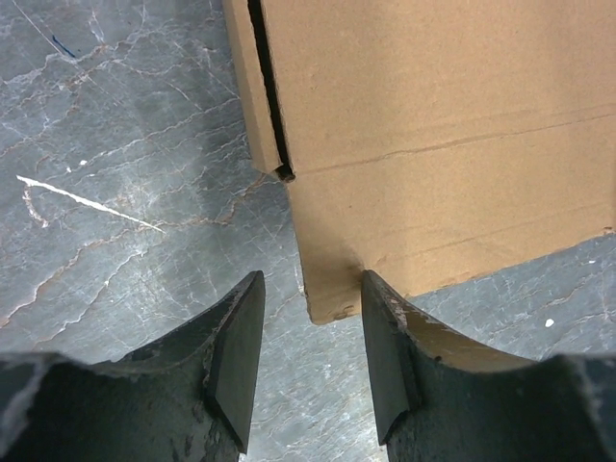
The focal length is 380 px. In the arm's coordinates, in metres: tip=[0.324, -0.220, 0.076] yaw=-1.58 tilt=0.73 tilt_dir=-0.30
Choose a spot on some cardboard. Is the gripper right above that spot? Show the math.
Cardboard: pixel (448, 130)
Spot straight below the gripper: (307, 278)
Error right in the picture ≈ 0.054 m
Error up in the picture ≈ 0.058 m
Picture right, in the arm's axes = (cos(yaw), sin(yaw)) = (cos(-1.58), sin(-1.58)) = (-0.009, -1.000)
Picture up, in the arm's axes = (-sin(yaw), cos(yaw)) = (1.000, -0.009)
Move = error right × picture right + error up × picture up = 0.054 × (-0.009, -1.000) + 0.058 × (1.000, -0.009) = (0.058, -0.055) m
Target = tip + move = (0.324, -0.220) + (0.058, -0.055) = (0.382, -0.275) m
Length of the move = √(0.058² + (-0.055)²) = 0.080 m
Lined up (within 0.02 m)? 0.080 ≥ 0.02, so no
